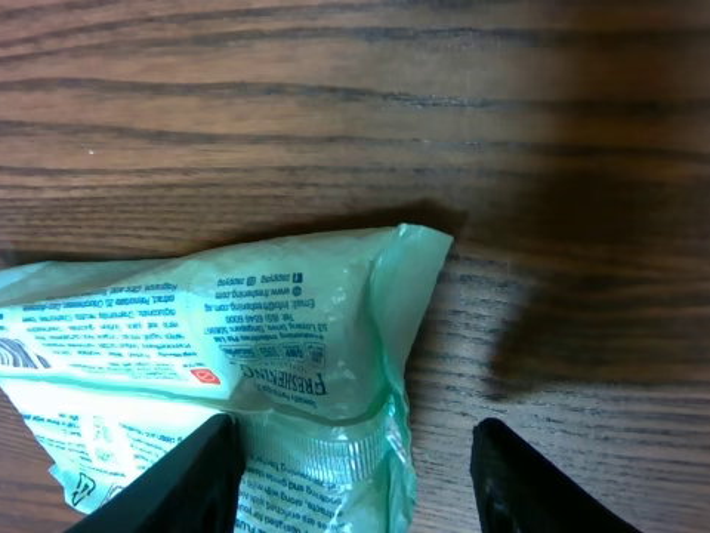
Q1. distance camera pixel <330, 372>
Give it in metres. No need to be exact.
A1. 0.09

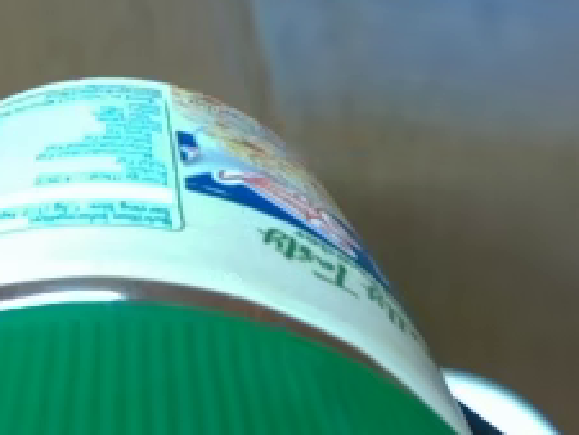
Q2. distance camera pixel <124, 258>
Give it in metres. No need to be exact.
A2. 0.07

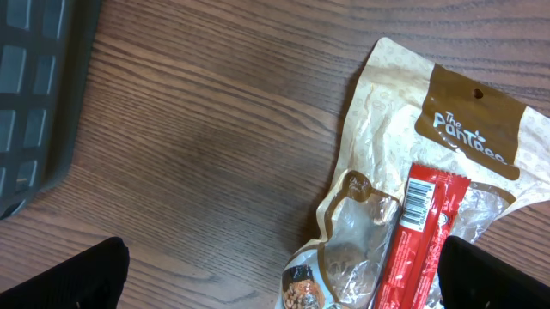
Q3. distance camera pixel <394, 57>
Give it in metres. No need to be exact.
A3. 0.20

